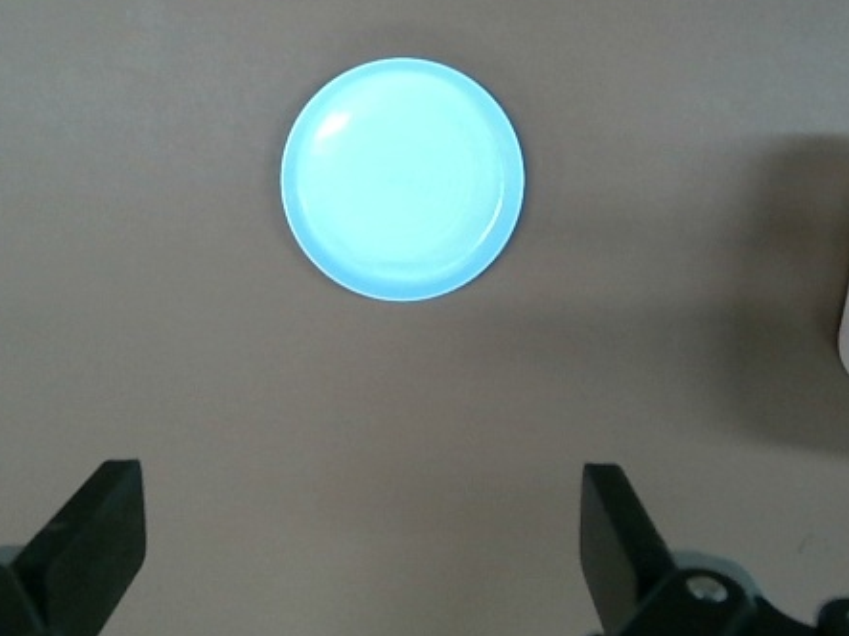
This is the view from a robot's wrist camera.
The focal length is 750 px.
In the wrist camera view, aligning the jaws with the light blue plate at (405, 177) takes a move of 1 centimetre right and 6 centimetres up.
Projected onto the approach axis, the distance from the fingertips to the light blue plate comes to 42 centimetres.
